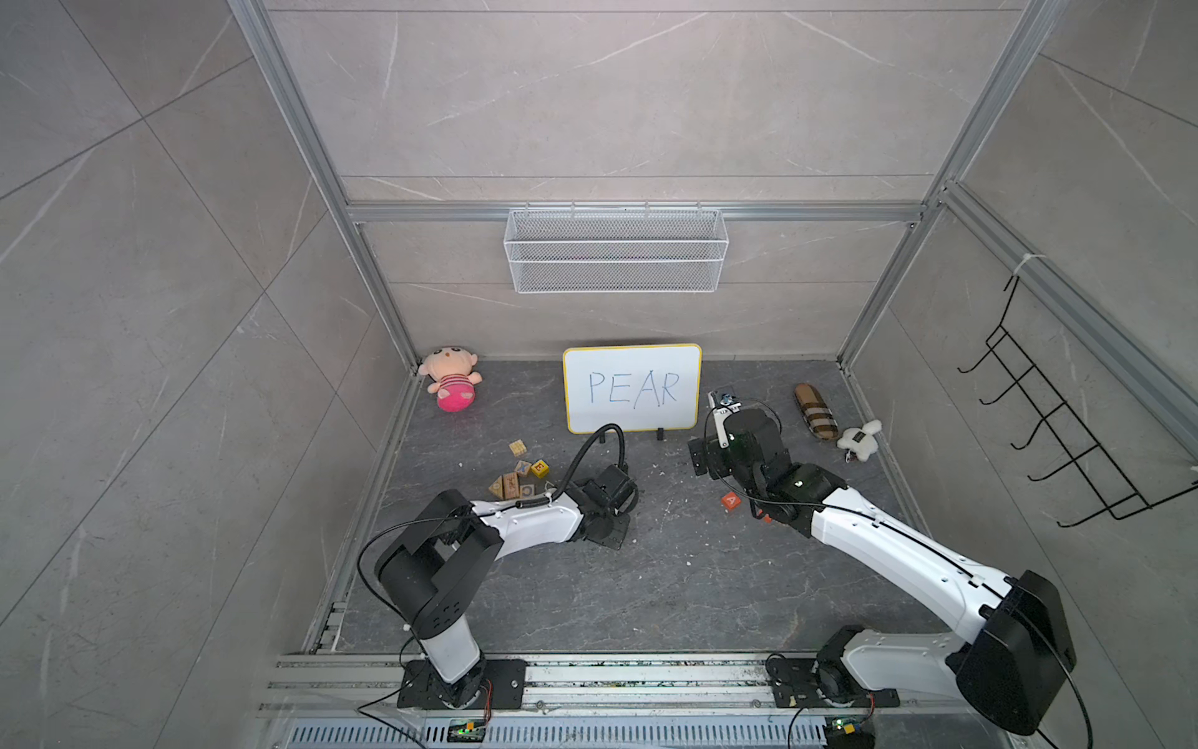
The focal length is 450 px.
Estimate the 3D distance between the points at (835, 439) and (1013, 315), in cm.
40.1
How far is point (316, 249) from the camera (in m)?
0.866
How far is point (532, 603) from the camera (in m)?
0.838
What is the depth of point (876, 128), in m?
0.835
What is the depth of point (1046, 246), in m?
0.714
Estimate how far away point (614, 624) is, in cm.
81.5
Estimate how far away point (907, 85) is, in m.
0.783
